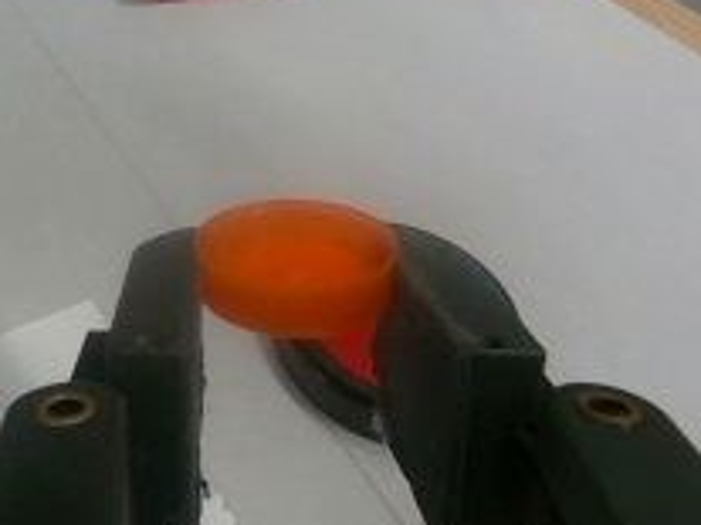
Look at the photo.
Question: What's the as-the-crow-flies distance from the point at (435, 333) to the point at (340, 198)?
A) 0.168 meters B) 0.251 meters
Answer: A

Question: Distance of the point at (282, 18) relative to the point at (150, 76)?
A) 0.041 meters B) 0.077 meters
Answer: B

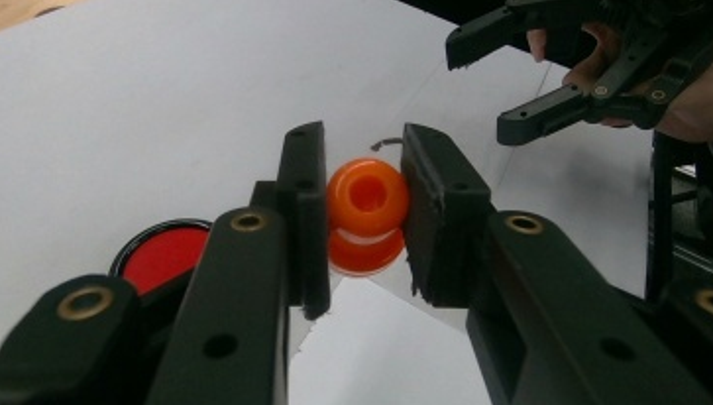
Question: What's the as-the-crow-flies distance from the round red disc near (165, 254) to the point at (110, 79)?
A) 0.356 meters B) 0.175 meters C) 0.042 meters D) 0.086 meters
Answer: B

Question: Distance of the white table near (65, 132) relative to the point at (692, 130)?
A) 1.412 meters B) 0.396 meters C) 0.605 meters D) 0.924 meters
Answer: B

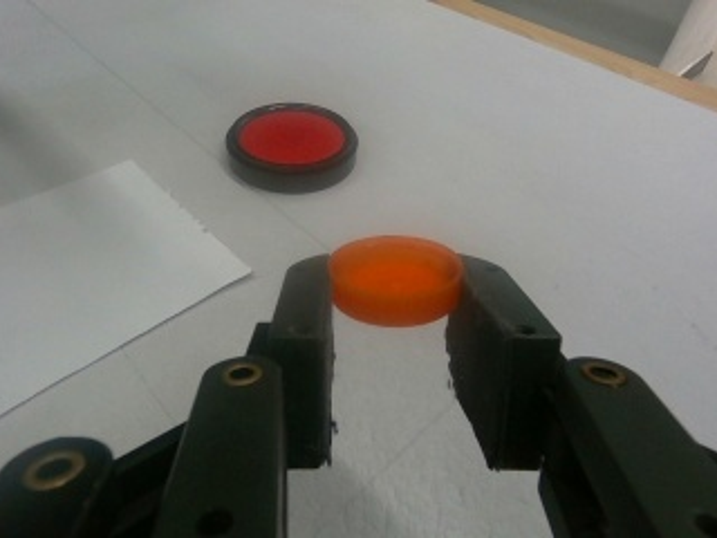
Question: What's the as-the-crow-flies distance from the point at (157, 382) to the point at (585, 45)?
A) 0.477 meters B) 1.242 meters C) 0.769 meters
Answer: A

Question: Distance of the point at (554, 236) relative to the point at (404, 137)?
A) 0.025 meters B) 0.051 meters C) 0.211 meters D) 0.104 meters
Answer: D

